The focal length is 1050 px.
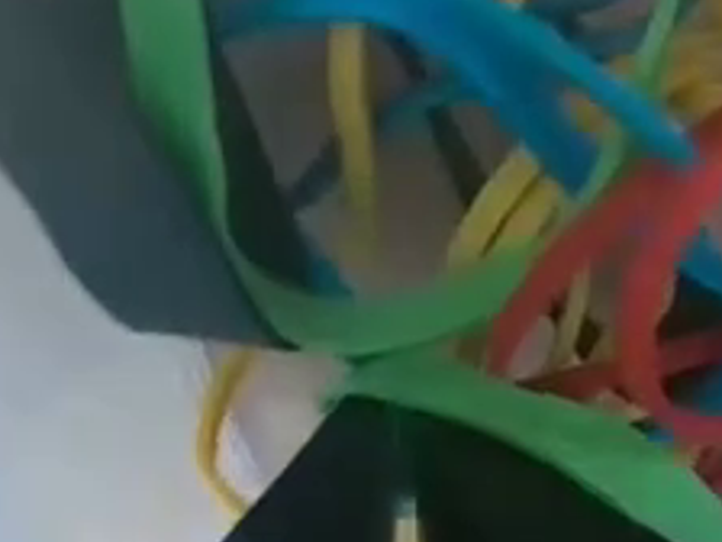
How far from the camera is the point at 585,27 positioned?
92 millimetres

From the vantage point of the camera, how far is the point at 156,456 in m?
0.132

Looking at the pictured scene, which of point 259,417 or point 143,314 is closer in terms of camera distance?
point 143,314

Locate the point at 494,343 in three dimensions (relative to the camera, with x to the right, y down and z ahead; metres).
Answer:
(0.011, 0.006, 0.092)

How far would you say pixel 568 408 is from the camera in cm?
9.1

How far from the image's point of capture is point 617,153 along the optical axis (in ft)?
0.284

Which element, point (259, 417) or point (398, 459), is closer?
point (398, 459)

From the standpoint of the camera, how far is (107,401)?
12.9 cm

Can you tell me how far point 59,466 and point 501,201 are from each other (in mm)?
70

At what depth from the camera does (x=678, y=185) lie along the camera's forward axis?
0.085m

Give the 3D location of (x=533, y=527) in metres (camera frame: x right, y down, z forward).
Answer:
(0.012, 0.018, 0.073)

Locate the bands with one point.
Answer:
(675, 114)

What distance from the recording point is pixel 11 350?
127 mm

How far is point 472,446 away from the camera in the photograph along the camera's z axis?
88 mm

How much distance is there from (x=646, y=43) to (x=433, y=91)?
2.1cm

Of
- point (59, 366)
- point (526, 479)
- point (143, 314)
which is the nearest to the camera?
point (526, 479)

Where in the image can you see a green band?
[172, 43]

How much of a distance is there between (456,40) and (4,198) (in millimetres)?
63
